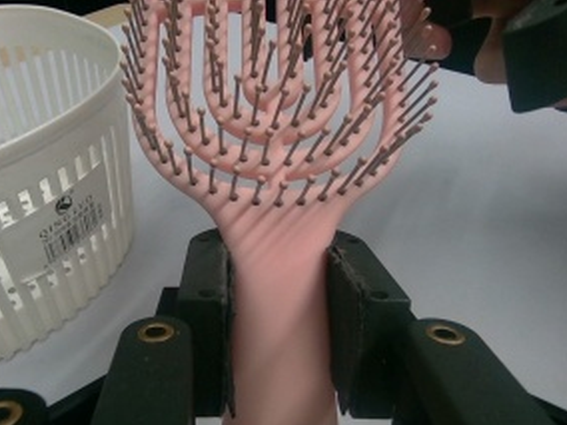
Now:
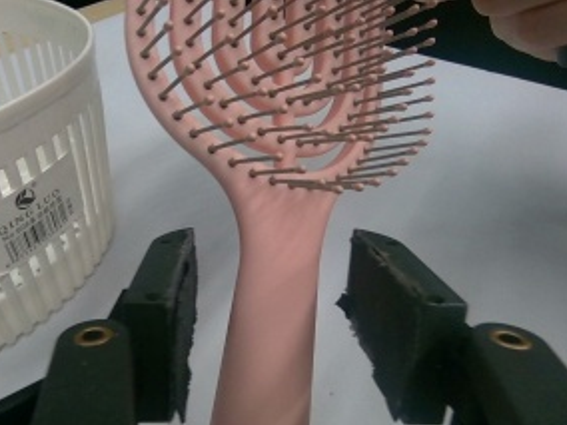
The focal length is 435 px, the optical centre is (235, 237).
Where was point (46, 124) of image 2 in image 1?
[84, 136]
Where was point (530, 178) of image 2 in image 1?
[527, 184]
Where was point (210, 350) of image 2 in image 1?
hidden
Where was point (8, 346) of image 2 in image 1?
[40, 341]
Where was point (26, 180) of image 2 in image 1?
[66, 187]
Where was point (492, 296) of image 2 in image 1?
[491, 296]
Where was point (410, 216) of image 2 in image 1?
[413, 220]
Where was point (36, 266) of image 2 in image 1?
[68, 266]
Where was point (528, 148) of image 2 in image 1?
[525, 155]
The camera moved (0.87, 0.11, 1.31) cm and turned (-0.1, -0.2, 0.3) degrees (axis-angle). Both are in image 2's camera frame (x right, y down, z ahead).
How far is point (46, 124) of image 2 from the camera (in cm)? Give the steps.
Same point in image 1: (84, 136)
Lens distortion: small
With the camera's turn undone = (84, 136) rotated by (0.1, 0.2, -0.3) degrees = (85, 136)
Parallax in x = 85 - 46 = 39 px
Pixels from centre = 85 - 235 = -150 px
Depth = (focal length * move right - pixels from centre * move ahead) / parallax = (435 * 0.87 - (-150) * 1.31) / 39 = (378.45 - (-196.5)) / 39 = 574.95 / 39 = 14.7 cm
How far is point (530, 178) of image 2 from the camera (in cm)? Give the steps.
Same point in image 1: (527, 184)
Lens distortion: small
With the camera's turn undone = (527, 184) rotated by (0.1, 0.2, -0.3) degrees = (529, 182)
Parallax in y = 182 - 178 = 4 px, too small to triangulate
Depth by eye: about 30.0 cm
